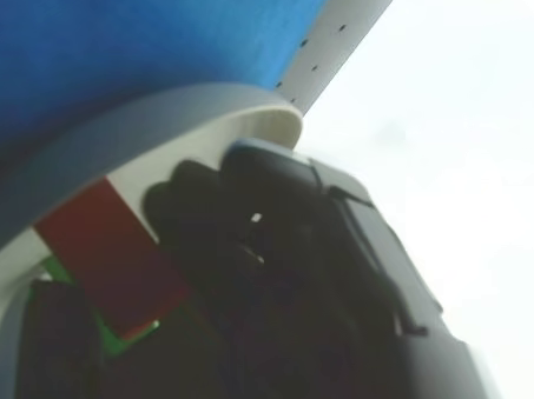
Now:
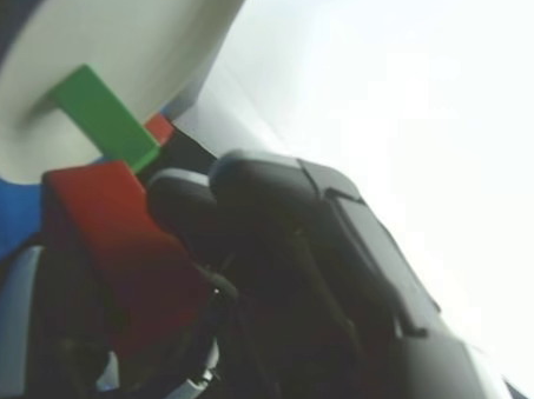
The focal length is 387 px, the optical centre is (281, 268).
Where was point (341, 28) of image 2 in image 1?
[376, 185]
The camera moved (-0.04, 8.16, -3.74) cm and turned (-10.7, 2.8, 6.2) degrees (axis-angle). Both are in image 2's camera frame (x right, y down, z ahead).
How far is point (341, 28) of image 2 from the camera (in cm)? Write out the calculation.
Same point in image 1: (376, 185)
Lens distortion: small
With the camera's turn undone = (376, 185) rotated by (10.7, -2.8, -6.2) degrees = (347, 97)
Disparity in y = 97 - 28 = 69 px
Pixels from centre = 97 - 268 = -171 px
Depth = (focal length · move down - pixels from centre · move ahead) / disparity = (387 · 8.16 - (-171) · (-3.74)) / 69 = (3157.92 - 639.54) / 69 = 2518.38 / 69 = 36.5 cm
